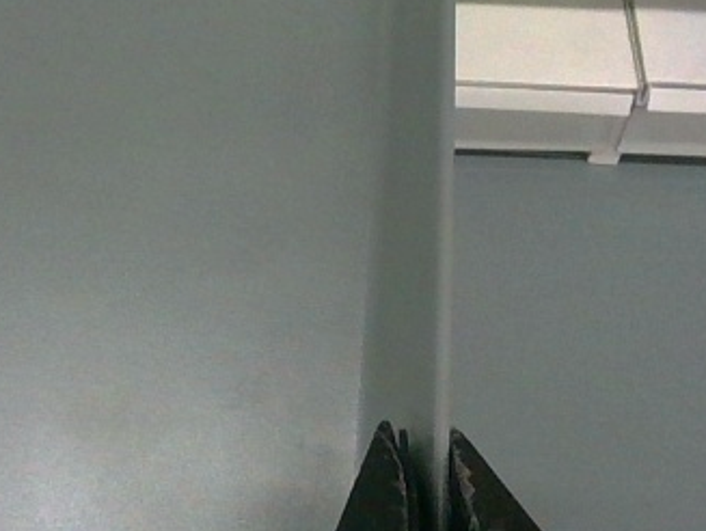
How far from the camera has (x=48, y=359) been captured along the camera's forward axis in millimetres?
109

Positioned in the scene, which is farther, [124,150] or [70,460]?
[124,150]

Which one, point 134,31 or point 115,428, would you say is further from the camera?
point 134,31

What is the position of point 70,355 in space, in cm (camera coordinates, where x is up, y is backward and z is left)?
(-1.1, -11.0, 3.6)

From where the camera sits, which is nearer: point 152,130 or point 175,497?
point 175,497

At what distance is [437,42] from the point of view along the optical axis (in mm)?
120

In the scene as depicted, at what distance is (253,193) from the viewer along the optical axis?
0.401ft

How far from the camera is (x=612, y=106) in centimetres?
103.8

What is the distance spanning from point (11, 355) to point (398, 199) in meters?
0.055

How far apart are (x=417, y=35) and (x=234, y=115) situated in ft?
0.097

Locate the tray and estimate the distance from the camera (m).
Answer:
(16,156), 0.123 m

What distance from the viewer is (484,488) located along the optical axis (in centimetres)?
8.5

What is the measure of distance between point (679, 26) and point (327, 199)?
106.9cm

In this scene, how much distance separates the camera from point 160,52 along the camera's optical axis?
13.3 cm

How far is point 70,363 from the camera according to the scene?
0.358 ft

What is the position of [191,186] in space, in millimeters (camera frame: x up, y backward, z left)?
(11, -122, 23)

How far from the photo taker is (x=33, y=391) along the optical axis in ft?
0.352
